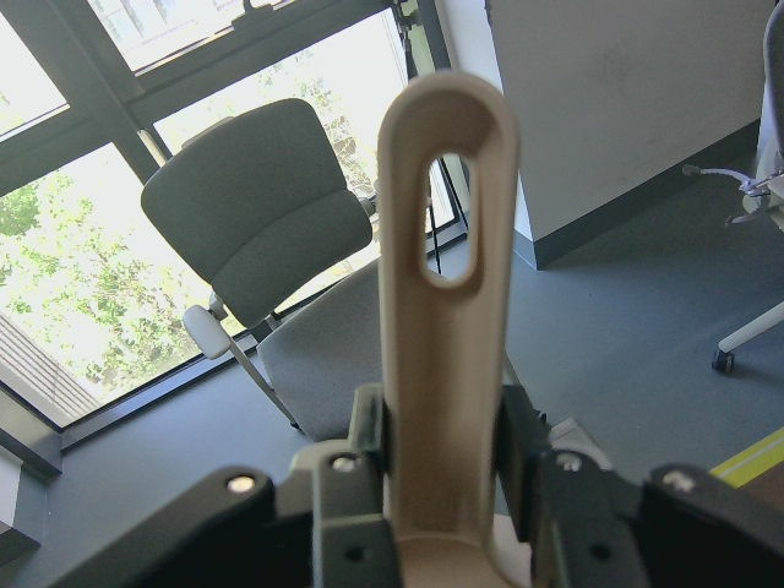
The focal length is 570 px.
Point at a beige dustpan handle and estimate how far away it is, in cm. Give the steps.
Location: (442, 327)
Opposite edges: (381, 309), (505, 309)
Apparent size = 505 - 381 = 124 px
True size ~ 2.9 cm
Distance = focal length * true size / apparent size = 570 * 2.9 / 124 = 13.3 cm
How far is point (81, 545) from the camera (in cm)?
178.9
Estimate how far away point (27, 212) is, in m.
1.783
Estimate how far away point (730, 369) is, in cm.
142.8
